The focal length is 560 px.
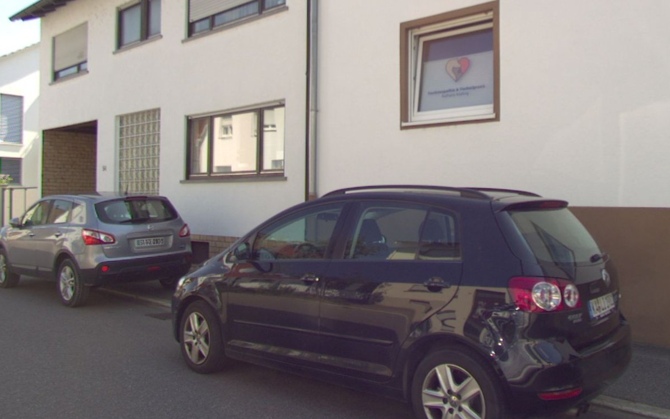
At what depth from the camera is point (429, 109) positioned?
23.6 ft

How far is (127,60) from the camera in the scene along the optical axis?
43.2 feet

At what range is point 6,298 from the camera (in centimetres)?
885

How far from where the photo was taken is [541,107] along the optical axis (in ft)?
19.8

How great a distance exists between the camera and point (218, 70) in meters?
10.6

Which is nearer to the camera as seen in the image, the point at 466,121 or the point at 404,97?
the point at 466,121

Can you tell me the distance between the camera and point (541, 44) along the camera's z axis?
237 inches

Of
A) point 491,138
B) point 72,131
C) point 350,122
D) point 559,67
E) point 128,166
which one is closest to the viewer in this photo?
point 559,67

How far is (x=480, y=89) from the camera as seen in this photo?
682 cm

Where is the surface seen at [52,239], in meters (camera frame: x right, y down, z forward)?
(-4.14, 0.42, 8.64)

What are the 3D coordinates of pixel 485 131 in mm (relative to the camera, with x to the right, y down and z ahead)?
(1777, -889, 6488)

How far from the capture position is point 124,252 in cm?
813

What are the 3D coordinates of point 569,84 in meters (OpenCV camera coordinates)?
(2.51, -1.30, 5.80)

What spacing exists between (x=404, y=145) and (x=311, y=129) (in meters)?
1.76

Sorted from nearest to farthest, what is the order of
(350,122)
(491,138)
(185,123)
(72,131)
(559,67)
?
(559,67), (491,138), (350,122), (185,123), (72,131)

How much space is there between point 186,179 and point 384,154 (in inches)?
211

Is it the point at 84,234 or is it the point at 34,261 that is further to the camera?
the point at 34,261

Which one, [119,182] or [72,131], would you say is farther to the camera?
[72,131]

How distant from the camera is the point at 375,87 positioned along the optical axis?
761cm

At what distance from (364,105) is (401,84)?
0.67 meters

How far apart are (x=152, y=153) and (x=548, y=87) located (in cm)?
924

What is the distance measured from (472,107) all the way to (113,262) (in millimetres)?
5219

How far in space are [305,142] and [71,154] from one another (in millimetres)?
11105
